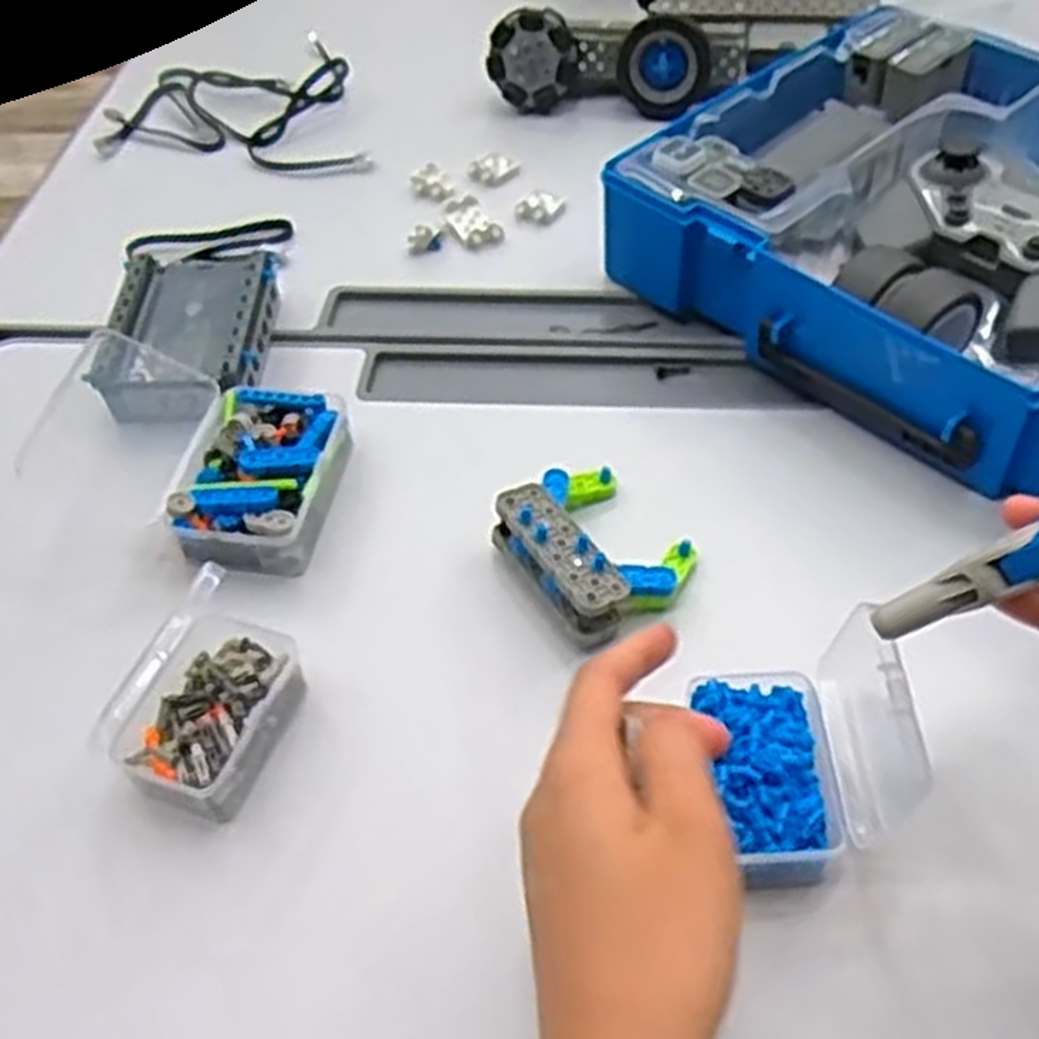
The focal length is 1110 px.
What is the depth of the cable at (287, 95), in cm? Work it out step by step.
Edge pixels: (100, 154), (367, 154)
True size ≈ 18.8 cm
Apparent size = 367 − 100 = 267 px
Distance = focal length × true size / apparent size = 1110 × 18.8 / 267 = 78.2 cm
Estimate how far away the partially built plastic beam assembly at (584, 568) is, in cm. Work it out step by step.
Edge pixels: (544, 473), (664, 612)
True size ≈ 8.2 cm
Apparent size = √((664 − 544)² + (612 − 473)²) = 184 px
Distance = focal length × true size / apparent size = 1110 × 8.2 / 184 = 49.5 cm
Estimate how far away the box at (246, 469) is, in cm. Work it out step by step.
Edge pixels: (294, 392), (227, 568)
True size ≈ 8.9 cm
Apparent size = √((294 − 227)² + (568 − 392)²) = 188 px
Distance = focal length × true size / apparent size = 1110 × 8.9 / 188 = 52.5 cm
